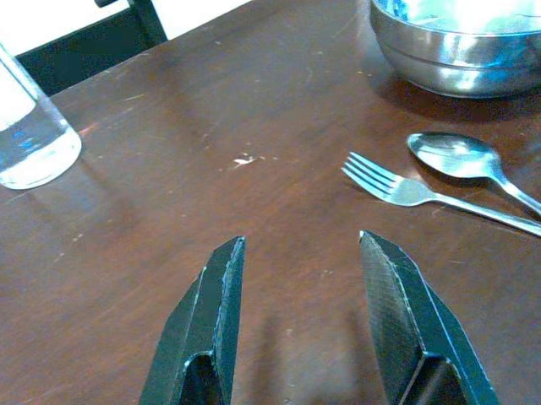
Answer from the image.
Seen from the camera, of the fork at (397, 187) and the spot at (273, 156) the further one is the spot at (273, 156).
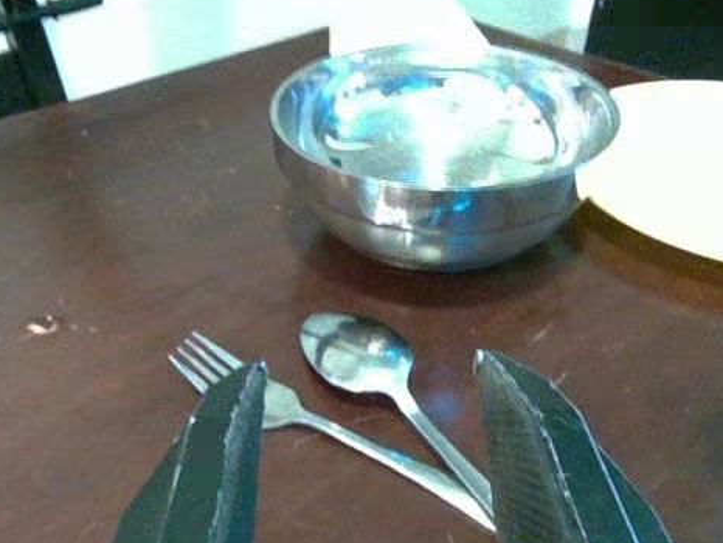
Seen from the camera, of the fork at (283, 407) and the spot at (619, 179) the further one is the spot at (619, 179).
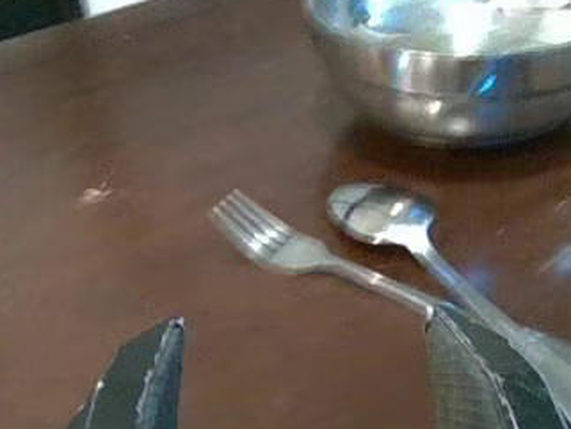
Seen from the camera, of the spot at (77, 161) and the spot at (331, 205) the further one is the spot at (77, 161).
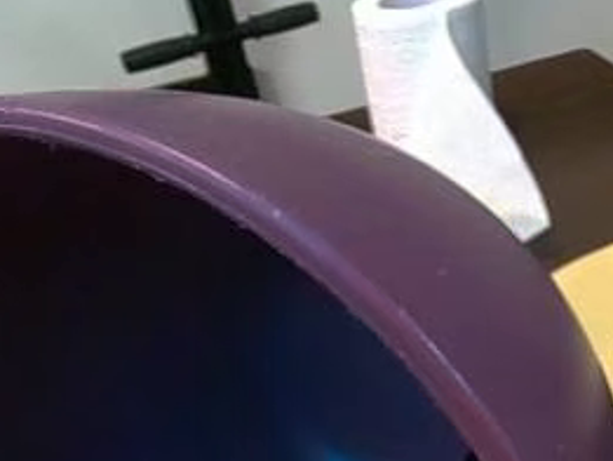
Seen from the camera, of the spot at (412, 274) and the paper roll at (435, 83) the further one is the paper roll at (435, 83).
